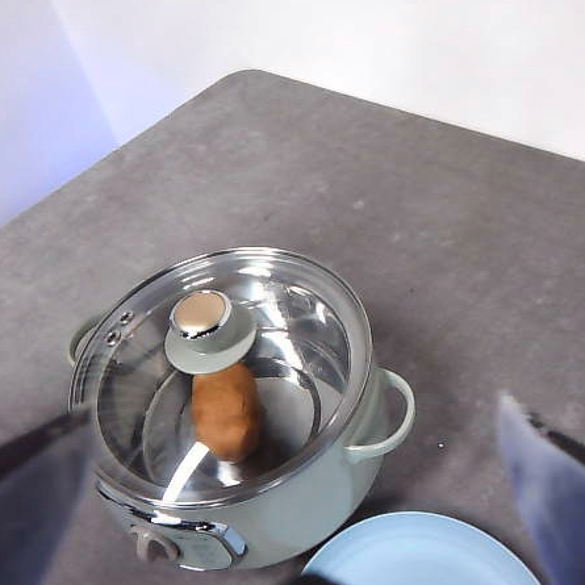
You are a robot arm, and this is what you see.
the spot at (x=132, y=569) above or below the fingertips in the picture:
Below.
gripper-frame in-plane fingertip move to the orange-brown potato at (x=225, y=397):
Left: 59 mm, then down: 165 mm.
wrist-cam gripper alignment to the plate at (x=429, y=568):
Right: 99 mm, then down: 280 mm.
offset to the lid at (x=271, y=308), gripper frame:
Left: 26 mm, then down: 122 mm, then forward: 383 mm.
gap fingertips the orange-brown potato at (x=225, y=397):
346 mm.
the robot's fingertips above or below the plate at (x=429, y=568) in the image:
Above.
